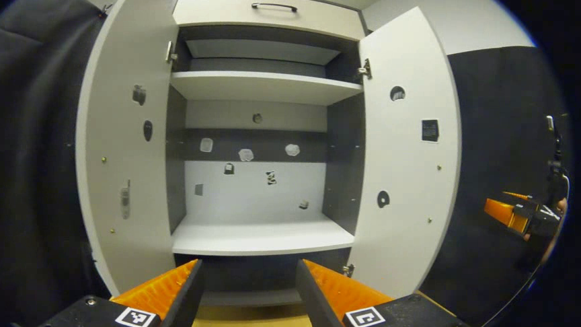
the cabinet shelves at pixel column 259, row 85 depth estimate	20.8 in
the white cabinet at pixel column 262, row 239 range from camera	20.8 in
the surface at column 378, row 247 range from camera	16.7 in
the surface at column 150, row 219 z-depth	12.1 in
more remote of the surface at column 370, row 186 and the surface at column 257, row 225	the surface at column 257, row 225
